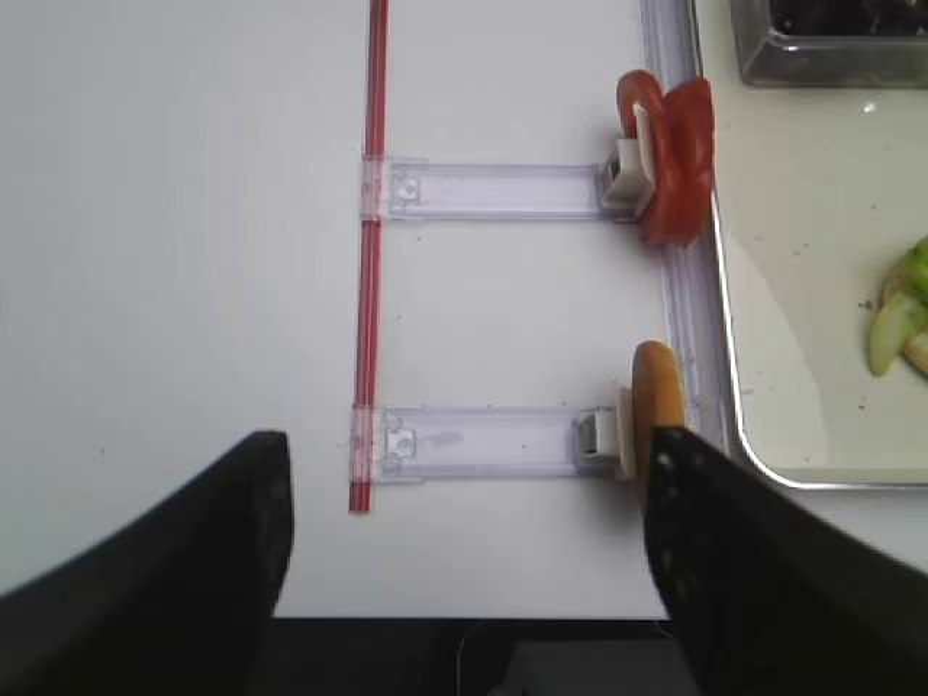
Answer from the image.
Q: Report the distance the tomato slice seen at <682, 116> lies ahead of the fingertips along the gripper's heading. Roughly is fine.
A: 25cm
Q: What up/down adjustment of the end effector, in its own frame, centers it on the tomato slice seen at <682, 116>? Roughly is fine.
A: 3cm up
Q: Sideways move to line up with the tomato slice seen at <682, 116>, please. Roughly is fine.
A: 11cm to the right
